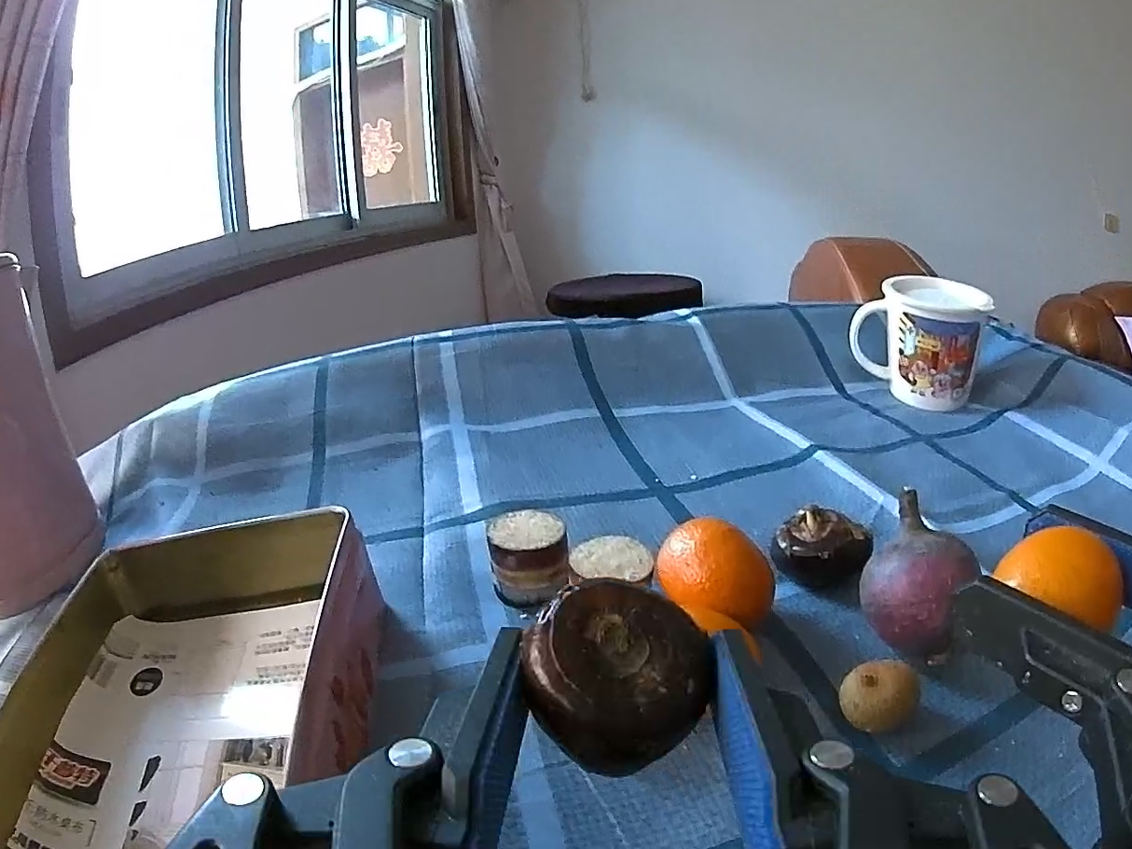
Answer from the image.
**Hey, how wide's the dark brown fruit at (616, 667), in centimetres? Use a full sentence.**
A gripper closing on the dark brown fruit at (616, 667) needs an opening of about 3.7cm.

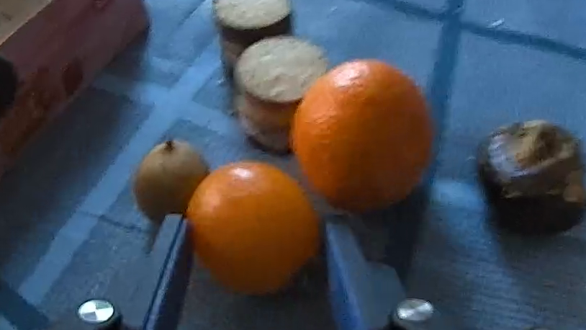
**Hey, how wide's the smooth round orange at (253, 222), in centimetres? Use a full sentence.**
A gripper closing on the smooth round orange at (253, 222) needs an opening of about 3.6cm.

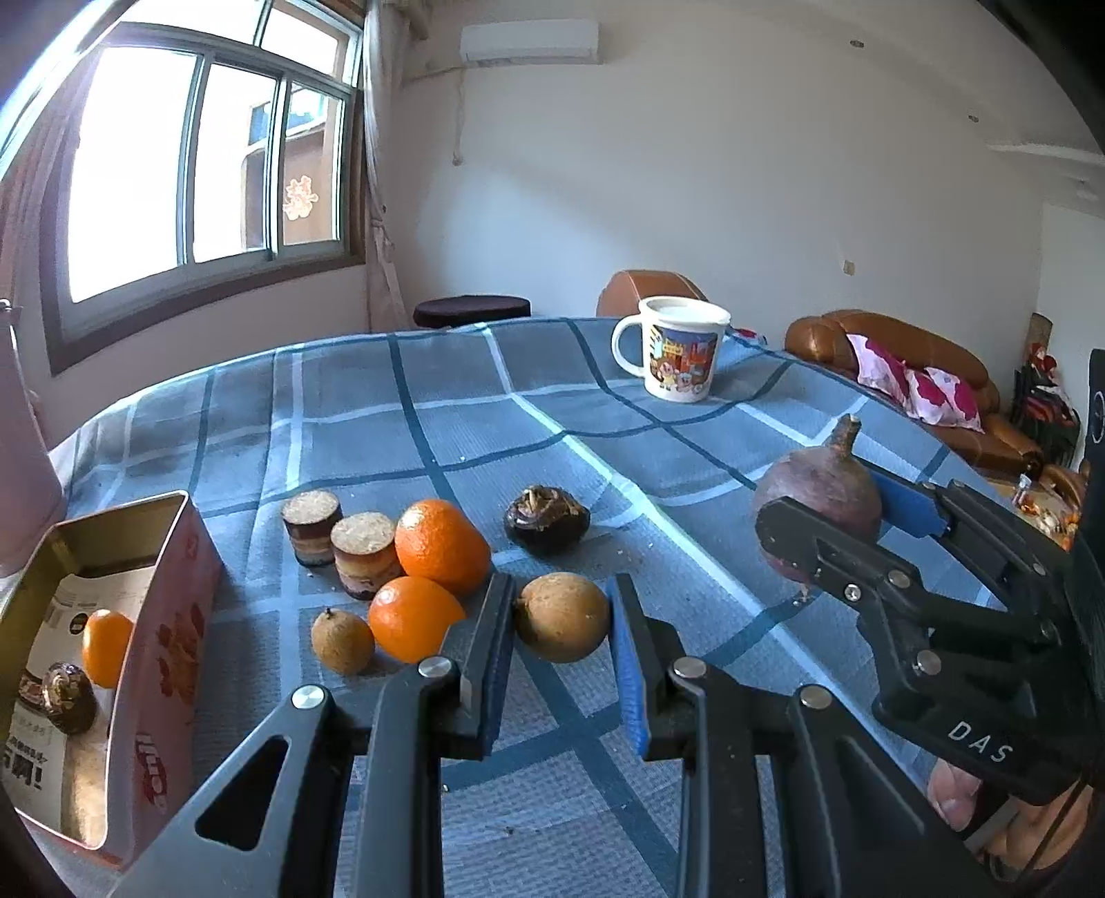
**Hey, how wide's the dark wrinkled fruit at (546, 522), in centimetres? Use a full sentence.**
A gripper closing on the dark wrinkled fruit at (546, 522) needs an opening of about 3.9cm.

